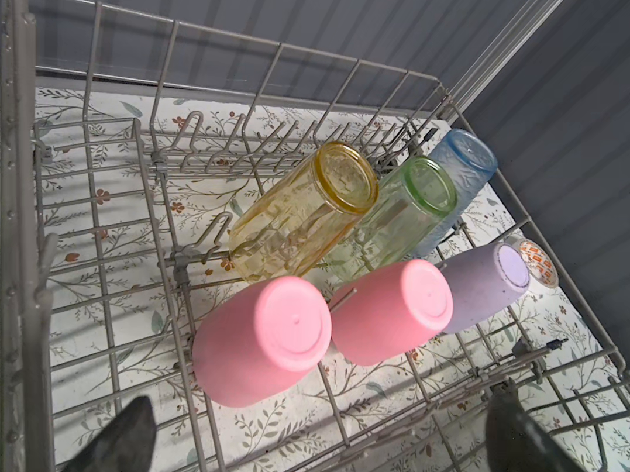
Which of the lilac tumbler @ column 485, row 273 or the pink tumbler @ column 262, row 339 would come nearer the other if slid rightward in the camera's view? The pink tumbler
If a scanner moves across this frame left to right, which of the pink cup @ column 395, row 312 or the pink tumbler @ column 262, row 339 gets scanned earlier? The pink tumbler
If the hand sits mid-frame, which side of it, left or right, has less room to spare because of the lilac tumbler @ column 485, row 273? Right
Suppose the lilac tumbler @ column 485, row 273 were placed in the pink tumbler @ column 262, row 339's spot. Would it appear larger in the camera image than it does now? Yes
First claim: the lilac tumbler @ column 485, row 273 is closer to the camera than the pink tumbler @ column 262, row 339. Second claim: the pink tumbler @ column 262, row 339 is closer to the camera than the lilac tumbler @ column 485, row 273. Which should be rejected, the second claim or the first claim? The first claim
